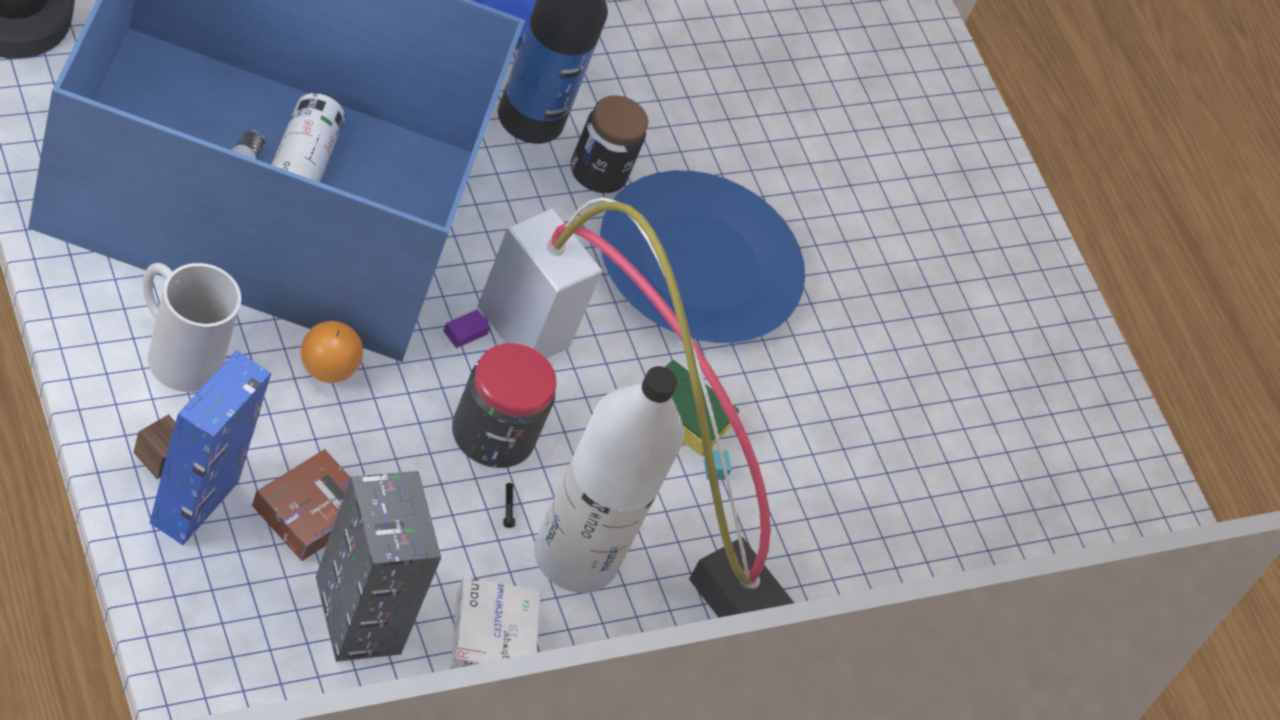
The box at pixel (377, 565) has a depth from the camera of 267 centimeters.
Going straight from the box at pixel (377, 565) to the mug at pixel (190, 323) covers 34 centimeters.
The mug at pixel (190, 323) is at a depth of 284 centimeters.
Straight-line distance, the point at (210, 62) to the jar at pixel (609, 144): 44 centimeters.
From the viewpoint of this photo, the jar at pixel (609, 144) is 316 centimeters away.
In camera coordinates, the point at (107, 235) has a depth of 298 centimeters.
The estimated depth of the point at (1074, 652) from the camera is 316 centimeters.
